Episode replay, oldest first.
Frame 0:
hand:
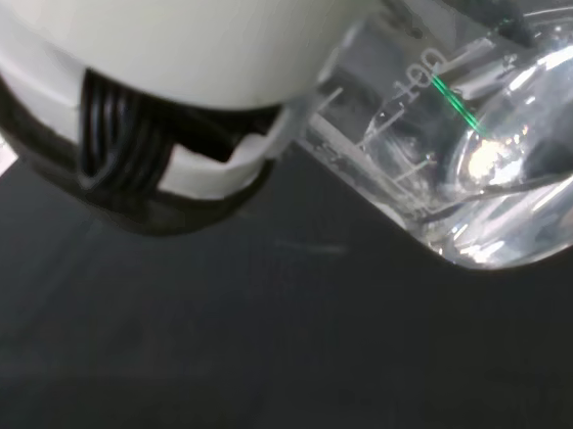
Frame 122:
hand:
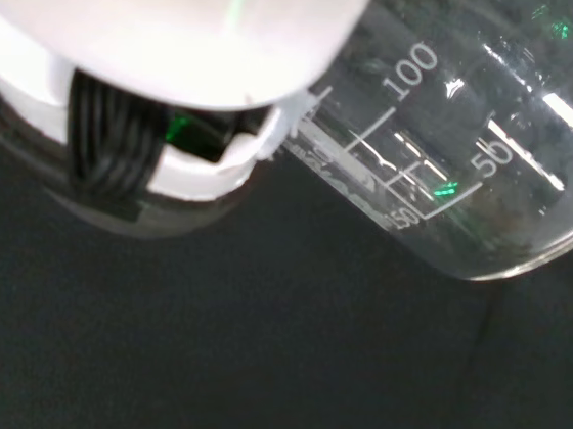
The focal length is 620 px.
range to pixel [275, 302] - 25.8 centimetres.
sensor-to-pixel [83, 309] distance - 22.8 centimetres.
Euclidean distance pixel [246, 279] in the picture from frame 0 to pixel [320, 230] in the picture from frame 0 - 5.5 centimetres.
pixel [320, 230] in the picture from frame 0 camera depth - 38.7 centimetres.
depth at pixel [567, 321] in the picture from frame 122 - 32.0 centimetres.
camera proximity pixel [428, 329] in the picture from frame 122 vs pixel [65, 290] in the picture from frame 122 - Pixel [65, 290] in the picture from frame 122.
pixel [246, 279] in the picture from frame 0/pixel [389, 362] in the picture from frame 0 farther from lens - Pixel [246, 279] in the picture from frame 0.
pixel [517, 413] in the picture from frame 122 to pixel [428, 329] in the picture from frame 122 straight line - 6.2 centimetres.
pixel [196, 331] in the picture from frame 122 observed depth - 24.3 centimetres.
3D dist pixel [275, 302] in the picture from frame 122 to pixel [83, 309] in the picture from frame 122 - 7.6 centimetres.
